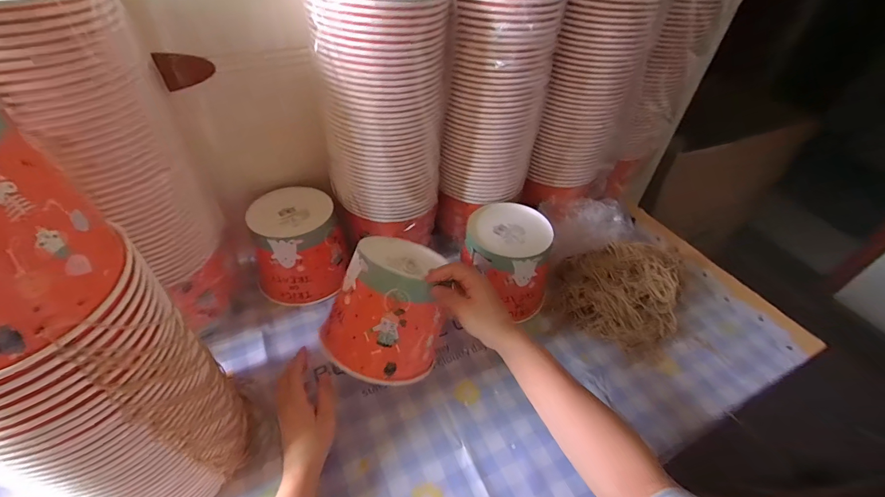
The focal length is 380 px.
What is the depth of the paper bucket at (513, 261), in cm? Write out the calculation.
Edges: (515, 202), (515, 321)
Real size: about 19.3 cm
Size in the image = 321 - 202 = 119 px
Distance from the camera = focal length * real size / size in the image = 380 * 19.3 / 119 = 61.6 cm
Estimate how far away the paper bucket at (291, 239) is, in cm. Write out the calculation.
Edges: (297, 186), (297, 306)
Real size: about 19.9 cm
Size in the image = 306 - 186 = 120 px
Distance from the camera = focal length * real size / size in the image = 380 * 19.9 / 120 = 63.0 cm
